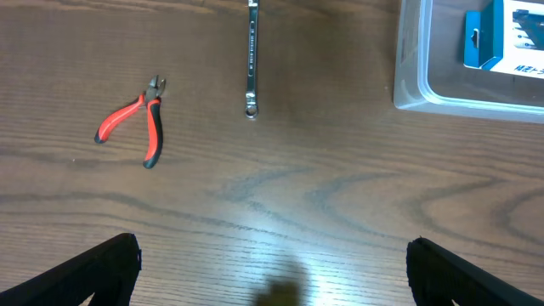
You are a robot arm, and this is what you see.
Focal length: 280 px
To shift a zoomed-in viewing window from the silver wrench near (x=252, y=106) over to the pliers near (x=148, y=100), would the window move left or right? left
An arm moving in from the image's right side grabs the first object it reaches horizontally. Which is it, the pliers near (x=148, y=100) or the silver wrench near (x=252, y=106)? the silver wrench
